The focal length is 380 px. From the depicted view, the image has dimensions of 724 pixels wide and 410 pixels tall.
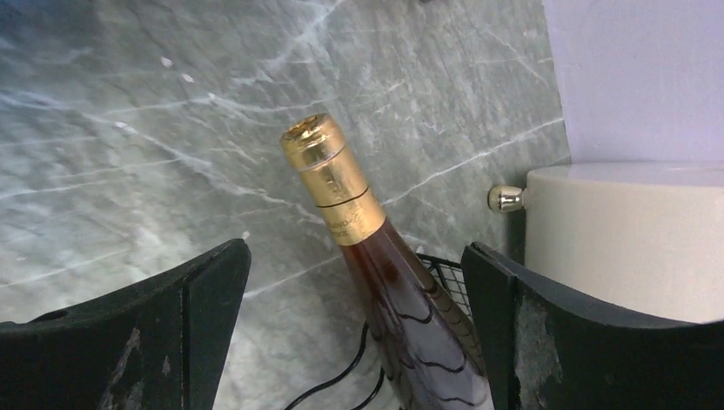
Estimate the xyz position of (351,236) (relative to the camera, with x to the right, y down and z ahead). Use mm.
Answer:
(-5, 16, 190)

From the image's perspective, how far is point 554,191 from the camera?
0.923ft

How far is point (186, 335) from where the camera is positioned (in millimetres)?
101

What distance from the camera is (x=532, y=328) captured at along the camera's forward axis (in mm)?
86

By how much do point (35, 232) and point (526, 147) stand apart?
1.230 ft

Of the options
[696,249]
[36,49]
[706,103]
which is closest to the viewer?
[36,49]

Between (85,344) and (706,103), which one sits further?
(706,103)

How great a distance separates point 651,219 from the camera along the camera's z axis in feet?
0.73

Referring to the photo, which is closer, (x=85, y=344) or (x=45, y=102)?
(x=85, y=344)

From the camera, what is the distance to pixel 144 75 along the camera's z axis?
17.1 cm

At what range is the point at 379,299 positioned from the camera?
8.32 inches

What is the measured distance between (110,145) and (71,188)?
2.3 centimetres

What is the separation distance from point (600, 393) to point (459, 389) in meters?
0.19

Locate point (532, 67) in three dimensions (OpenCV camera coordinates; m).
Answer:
(0.166, -0.134, 0.363)

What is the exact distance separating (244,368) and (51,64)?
173 millimetres

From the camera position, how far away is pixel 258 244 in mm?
214

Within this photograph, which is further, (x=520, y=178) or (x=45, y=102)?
(x=520, y=178)

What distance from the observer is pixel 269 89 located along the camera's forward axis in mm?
206

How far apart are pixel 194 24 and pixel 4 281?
134mm

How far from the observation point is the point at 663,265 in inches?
8.66

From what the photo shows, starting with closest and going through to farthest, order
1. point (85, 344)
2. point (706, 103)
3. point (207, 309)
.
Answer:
point (85, 344) < point (207, 309) < point (706, 103)

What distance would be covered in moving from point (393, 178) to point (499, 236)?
15.3cm

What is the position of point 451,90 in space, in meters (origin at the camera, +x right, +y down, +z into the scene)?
(0.071, -0.091, 0.296)
